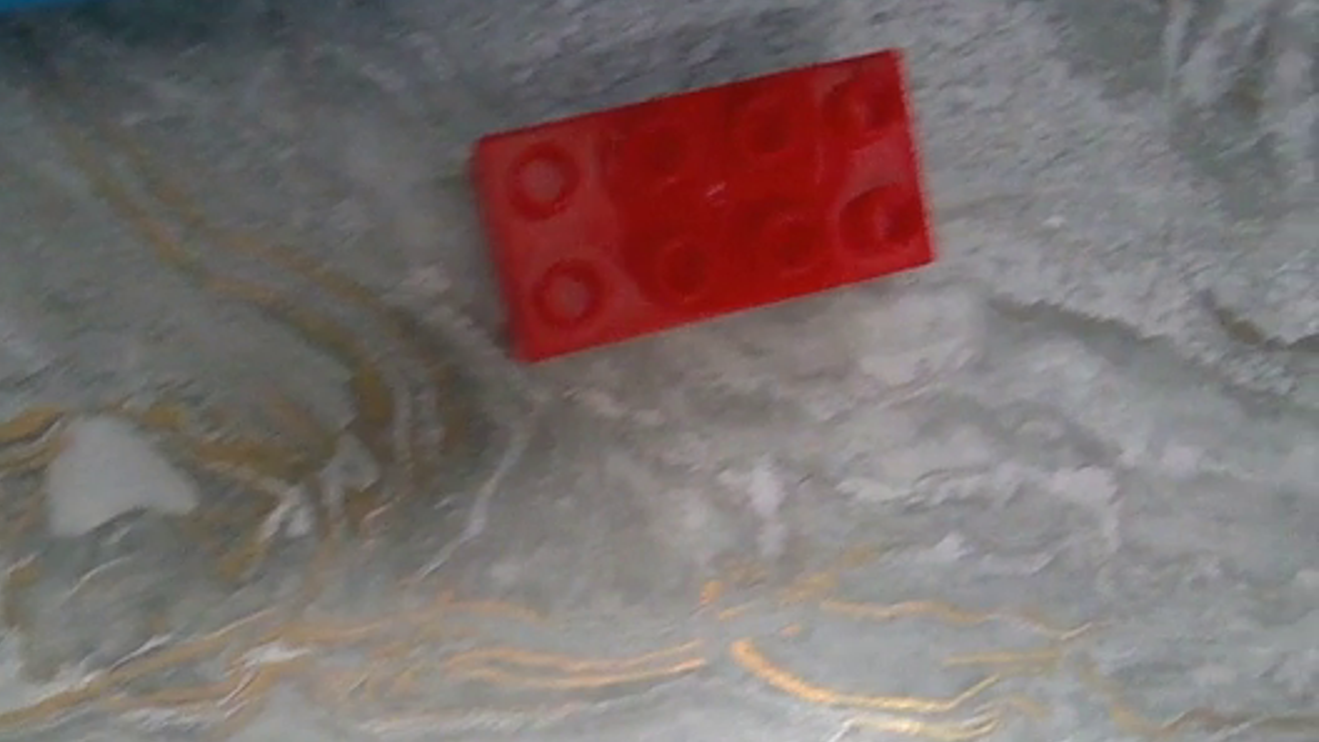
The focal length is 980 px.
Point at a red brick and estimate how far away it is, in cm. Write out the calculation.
Pixel: (705, 201)
Opposite edges: (488, 254), (917, 157)
Apparent size = √((917 - 488)² + (254 - 157)²) = 440 px
Actual size ≈ 6.4 cm
Distance = focal length · actual size / apparent size = 980 · 6.4 / 440 = 14.3 cm
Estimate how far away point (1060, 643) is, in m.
0.177
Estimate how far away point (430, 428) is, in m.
0.156
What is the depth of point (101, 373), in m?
0.148
